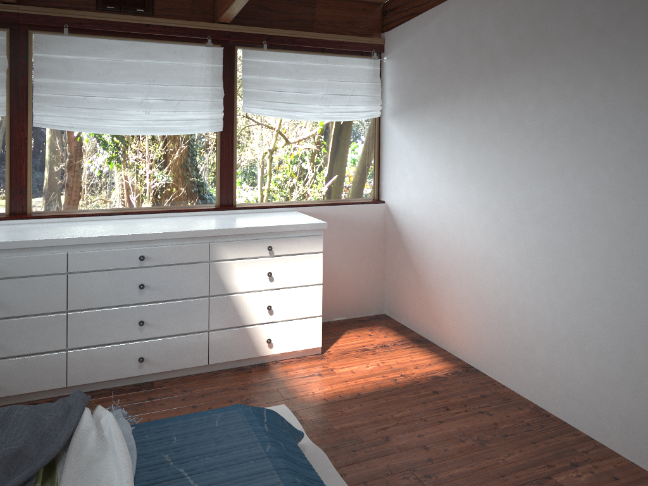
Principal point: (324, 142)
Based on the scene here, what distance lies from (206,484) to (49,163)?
2490 millimetres

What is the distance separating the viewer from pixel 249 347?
344 cm

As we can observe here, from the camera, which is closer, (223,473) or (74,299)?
(223,473)

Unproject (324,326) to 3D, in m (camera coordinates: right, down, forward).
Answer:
(0.00, 1.40, 4.20)

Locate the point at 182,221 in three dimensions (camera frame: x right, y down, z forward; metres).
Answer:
(-0.92, 0.52, 3.60)

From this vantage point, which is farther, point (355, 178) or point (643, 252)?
point (355, 178)

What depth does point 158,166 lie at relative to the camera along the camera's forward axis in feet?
12.8

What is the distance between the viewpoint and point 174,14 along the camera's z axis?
3.98 meters

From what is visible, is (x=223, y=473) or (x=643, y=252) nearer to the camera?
(x=223, y=473)

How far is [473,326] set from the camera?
11.5 feet

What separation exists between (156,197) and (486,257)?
2.26 metres

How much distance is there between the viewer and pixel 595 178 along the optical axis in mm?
2679

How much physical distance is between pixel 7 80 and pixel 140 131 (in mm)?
864

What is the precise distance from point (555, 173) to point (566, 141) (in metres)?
0.18

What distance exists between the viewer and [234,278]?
3397 mm

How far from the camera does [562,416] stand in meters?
2.86

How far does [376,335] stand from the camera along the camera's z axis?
403 centimetres

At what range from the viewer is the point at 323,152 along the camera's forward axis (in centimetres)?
441

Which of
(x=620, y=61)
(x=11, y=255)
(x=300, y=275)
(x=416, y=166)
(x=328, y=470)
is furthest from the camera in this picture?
(x=416, y=166)

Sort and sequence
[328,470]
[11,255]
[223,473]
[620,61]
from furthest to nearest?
[11,255] > [620,61] > [328,470] > [223,473]

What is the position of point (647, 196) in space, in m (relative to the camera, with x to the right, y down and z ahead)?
(1.43, 0.24, 2.43)

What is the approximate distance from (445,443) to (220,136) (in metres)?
2.46

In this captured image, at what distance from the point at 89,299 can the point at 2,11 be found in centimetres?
187
